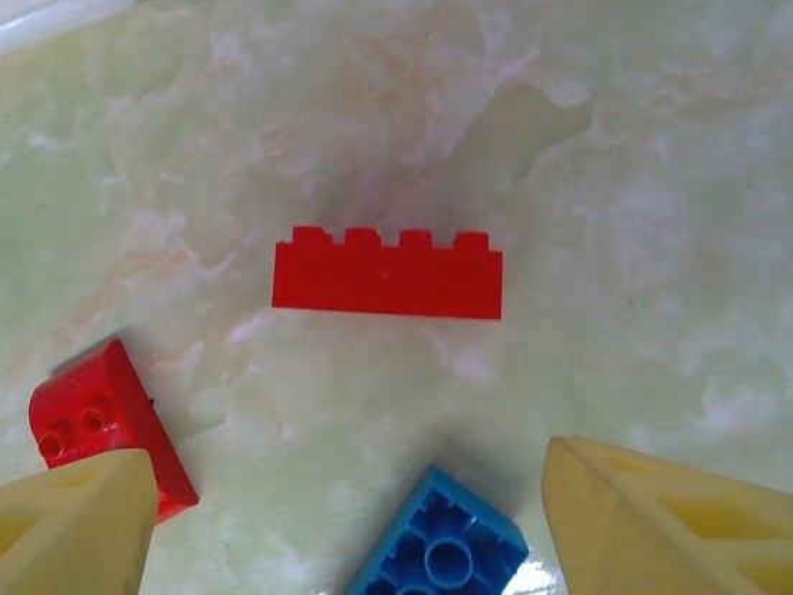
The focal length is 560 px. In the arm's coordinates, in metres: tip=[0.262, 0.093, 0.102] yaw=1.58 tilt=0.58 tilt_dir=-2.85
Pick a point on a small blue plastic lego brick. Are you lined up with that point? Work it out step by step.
Small blue plastic lego brick: at (450, 543)
Going straight down, the gripper lands at: (398, 393)
Error right in the picture: about 0.015 m
Error up in the picture: about -0.040 m
Picture right, in the arm's axes = (cos(yaw), sin(yaw)) = (cos(1.58), sin(1.58)) = (-0.009, 1.000)
Picture up, in the arm's axes = (-sin(yaw), cos(yaw)) = (-1.000, -0.009)
Move = error right * picture right + error up * picture up = 0.015 * (-0.009, 1.000) + (-0.040) * (-1.000, -0.009) = (0.040, 0.015) m
New position = tip + move = (0.262, 0.093) + (0.040, 0.015) = (0.302, 0.108) m
Length of the move = sqrt(0.040^2 + 0.015^2) = 0.043 m
Lined up (within 0.02 m)? 0.043 >= 0.02, so no
